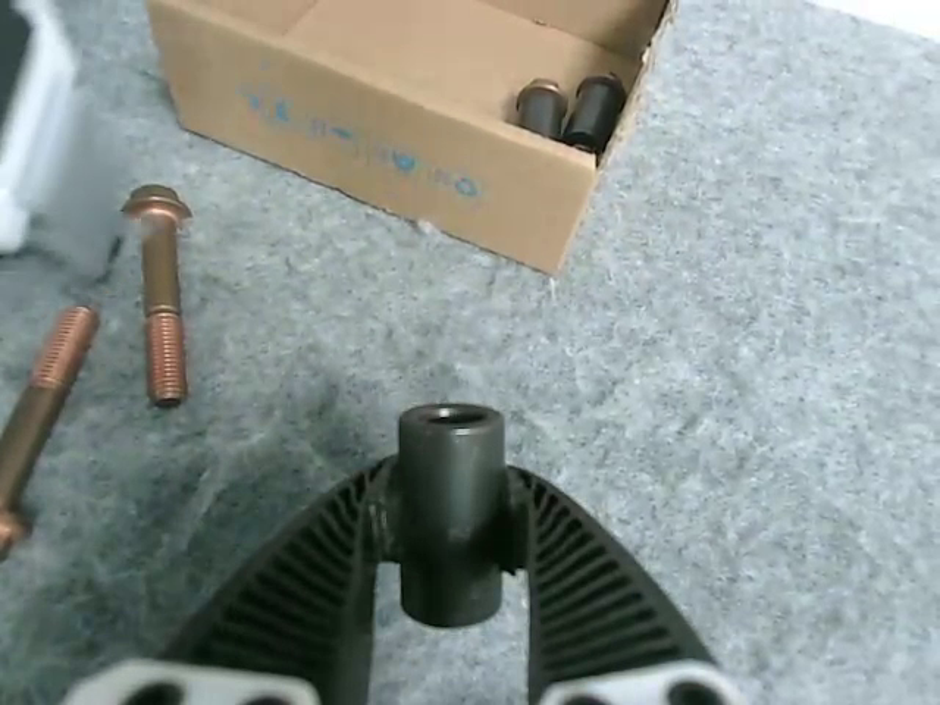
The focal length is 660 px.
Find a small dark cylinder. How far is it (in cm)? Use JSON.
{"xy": [451, 473], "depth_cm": 10.9}
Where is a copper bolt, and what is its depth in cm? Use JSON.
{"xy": [154, 206], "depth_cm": 20.9}
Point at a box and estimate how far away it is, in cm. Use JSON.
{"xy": [379, 99], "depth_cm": 20.0}
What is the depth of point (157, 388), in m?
0.184
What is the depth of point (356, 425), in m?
0.193
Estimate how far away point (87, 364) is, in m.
0.191
